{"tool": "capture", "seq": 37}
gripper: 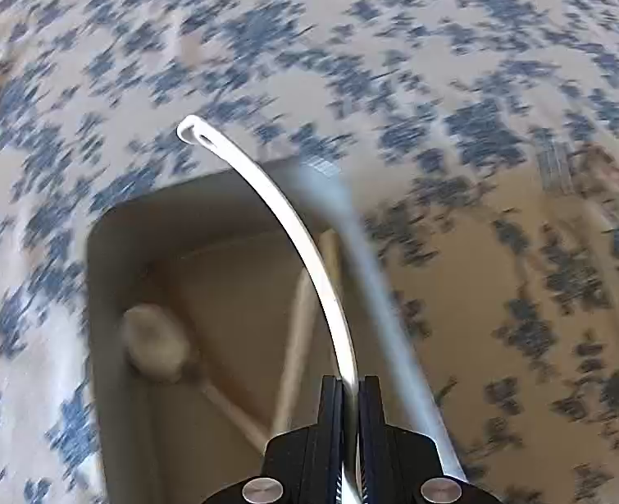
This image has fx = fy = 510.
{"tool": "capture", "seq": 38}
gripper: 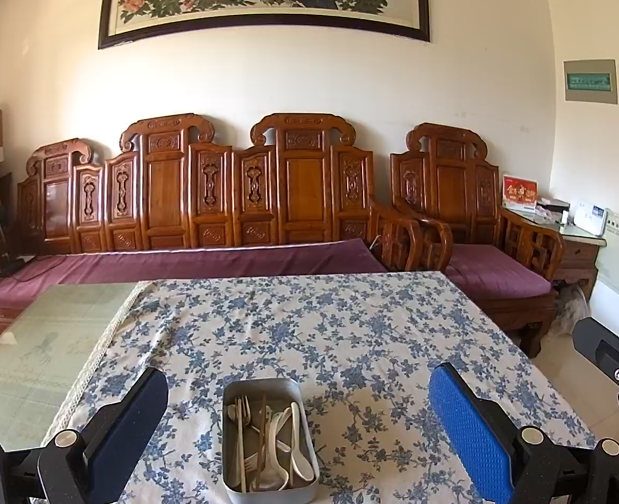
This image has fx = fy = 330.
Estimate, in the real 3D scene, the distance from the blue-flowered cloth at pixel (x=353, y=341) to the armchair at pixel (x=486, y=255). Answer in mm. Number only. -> 1163
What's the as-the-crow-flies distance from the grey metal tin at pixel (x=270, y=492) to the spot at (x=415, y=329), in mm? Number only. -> 540
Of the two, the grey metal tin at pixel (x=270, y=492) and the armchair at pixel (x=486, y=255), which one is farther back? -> armchair
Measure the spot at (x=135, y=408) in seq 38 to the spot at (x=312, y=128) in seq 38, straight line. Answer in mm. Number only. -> 1628
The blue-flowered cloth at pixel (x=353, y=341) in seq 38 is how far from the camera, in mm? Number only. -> 697
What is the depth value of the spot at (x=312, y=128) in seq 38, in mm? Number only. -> 1565
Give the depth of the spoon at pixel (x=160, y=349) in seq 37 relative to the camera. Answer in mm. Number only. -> 234
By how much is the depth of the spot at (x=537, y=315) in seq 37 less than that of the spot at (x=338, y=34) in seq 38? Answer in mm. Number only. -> 1206
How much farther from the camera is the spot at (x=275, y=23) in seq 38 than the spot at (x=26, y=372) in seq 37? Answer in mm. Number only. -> 1143
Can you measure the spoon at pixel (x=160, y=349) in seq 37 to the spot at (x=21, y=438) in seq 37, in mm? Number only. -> 95
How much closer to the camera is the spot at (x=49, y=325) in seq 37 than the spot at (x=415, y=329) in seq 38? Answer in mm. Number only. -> 487
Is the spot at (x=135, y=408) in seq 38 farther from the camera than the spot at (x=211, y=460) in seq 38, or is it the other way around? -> spot at (x=211, y=460) in seq 38
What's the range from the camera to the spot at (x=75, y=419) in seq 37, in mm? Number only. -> 225
